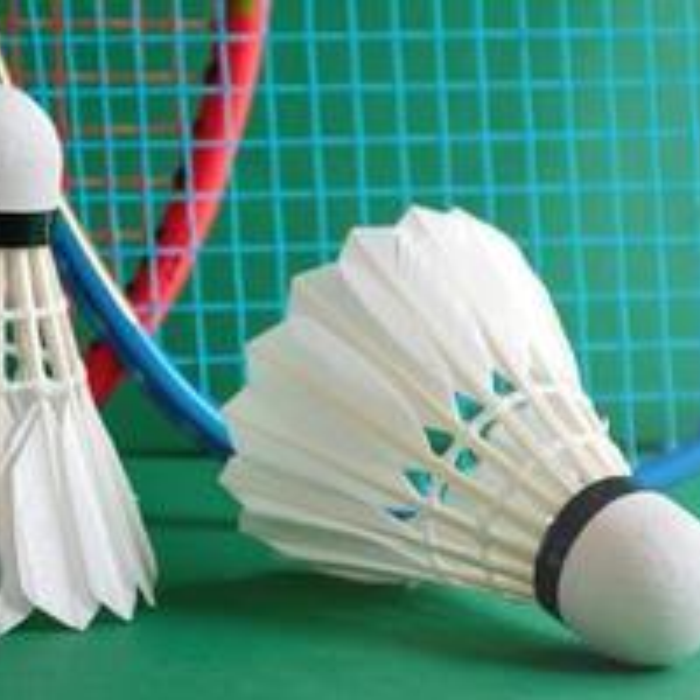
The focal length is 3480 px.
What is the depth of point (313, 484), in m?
0.535
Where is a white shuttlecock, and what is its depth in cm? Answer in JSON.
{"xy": [26, 362], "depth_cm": 52.1}
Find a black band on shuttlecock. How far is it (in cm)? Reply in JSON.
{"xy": [572, 533], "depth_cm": 49.9}
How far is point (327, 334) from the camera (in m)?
0.527
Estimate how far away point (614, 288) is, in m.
0.669
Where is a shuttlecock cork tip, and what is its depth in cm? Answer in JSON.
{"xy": [631, 575], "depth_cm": 48.9}
